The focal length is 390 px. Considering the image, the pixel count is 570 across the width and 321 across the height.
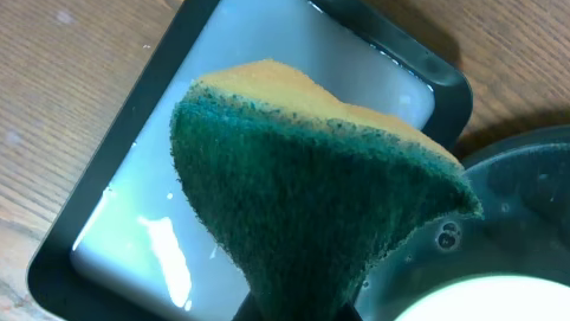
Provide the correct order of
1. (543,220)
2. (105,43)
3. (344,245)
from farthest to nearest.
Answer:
(543,220), (105,43), (344,245)

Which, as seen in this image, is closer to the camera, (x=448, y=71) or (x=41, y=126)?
(x=448, y=71)

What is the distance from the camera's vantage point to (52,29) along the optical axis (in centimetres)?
26.0

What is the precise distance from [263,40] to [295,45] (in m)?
0.02

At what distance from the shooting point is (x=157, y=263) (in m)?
0.29

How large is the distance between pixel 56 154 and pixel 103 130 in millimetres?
37

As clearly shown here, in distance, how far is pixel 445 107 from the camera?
26.5cm

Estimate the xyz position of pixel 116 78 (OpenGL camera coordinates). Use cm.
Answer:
(-11.6, 5.6, -26.7)

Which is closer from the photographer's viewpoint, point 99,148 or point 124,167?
point 99,148

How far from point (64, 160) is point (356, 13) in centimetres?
22.5

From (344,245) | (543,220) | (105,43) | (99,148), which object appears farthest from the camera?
(543,220)

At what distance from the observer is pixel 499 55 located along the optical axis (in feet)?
0.91

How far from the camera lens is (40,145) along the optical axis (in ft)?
0.89

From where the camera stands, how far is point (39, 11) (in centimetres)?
25.8

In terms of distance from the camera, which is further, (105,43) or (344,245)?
(105,43)

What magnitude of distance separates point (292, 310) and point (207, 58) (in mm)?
228

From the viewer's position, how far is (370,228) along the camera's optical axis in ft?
0.20

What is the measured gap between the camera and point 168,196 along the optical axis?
280 millimetres

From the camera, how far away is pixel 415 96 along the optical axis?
277mm

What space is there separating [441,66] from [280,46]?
0.354 ft

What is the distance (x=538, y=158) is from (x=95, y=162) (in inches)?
12.38

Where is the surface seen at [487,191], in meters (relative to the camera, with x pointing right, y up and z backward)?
(0.156, -0.024, -0.289)

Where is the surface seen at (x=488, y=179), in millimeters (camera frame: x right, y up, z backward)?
(156, -14, -288)
